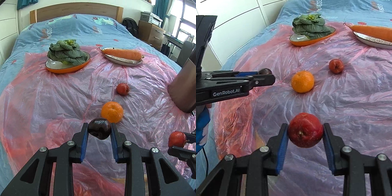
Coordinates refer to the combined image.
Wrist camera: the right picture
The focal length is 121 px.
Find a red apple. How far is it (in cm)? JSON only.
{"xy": [306, 130], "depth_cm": 9.9}
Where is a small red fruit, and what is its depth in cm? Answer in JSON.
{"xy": [336, 65], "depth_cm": 23.3}
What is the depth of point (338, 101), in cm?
19.2
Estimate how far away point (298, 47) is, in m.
0.364
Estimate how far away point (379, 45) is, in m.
0.264
